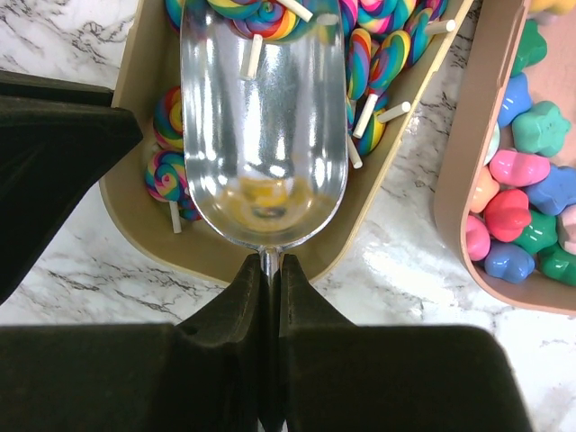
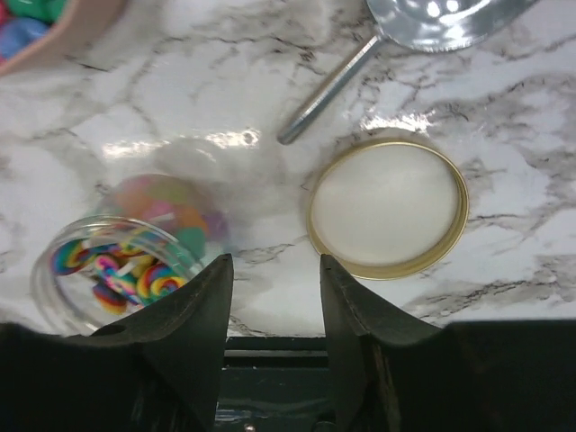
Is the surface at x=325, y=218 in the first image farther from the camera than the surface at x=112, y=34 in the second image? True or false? false
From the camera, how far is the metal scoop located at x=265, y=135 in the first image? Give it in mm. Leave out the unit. 130
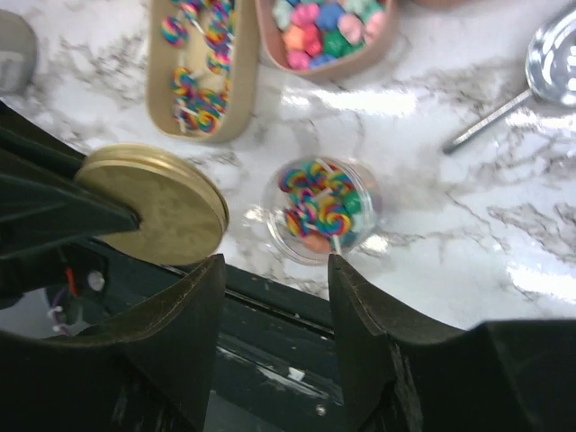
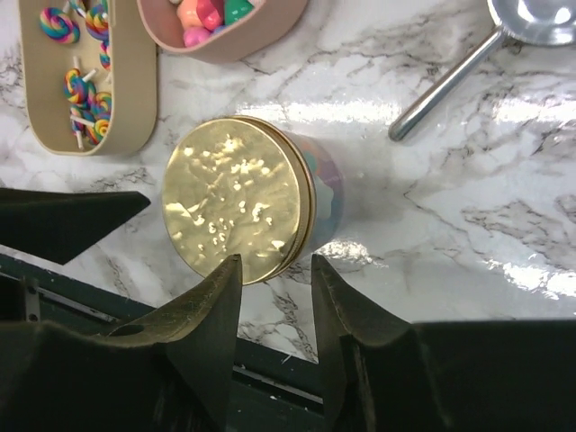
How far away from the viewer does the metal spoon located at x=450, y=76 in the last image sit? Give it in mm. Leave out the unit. 161
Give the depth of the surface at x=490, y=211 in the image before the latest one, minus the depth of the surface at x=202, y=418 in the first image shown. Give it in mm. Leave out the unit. 217
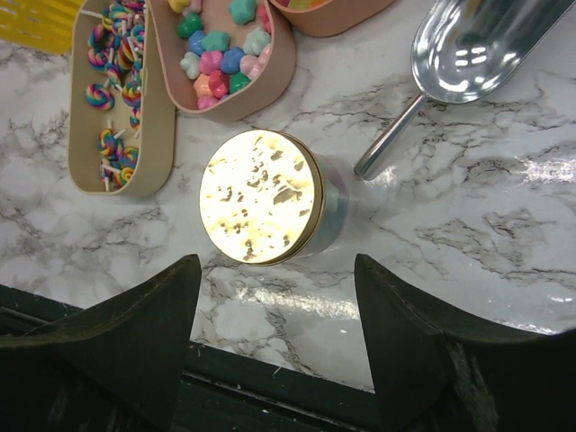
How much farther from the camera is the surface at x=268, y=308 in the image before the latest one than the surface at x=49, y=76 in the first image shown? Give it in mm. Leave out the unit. 77
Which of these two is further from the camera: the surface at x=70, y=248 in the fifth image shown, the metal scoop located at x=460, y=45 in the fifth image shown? surface at x=70, y=248 in the fifth image shown
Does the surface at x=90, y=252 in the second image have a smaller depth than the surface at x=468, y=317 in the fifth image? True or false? false
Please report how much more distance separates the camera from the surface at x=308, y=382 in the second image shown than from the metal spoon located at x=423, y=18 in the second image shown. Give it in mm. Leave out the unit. 135
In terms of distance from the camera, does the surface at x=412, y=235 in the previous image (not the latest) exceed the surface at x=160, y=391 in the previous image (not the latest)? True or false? true
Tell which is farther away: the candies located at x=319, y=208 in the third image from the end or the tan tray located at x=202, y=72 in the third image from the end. tan tray
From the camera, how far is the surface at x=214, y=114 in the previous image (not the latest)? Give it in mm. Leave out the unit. 248
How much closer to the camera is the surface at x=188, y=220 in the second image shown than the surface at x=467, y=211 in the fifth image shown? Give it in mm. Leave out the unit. 41
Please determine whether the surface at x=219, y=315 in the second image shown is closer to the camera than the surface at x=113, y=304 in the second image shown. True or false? true
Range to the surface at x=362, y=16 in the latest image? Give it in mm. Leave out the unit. 241
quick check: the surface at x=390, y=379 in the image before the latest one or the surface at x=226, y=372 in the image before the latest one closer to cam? surface at x=390, y=379 in the image before the latest one
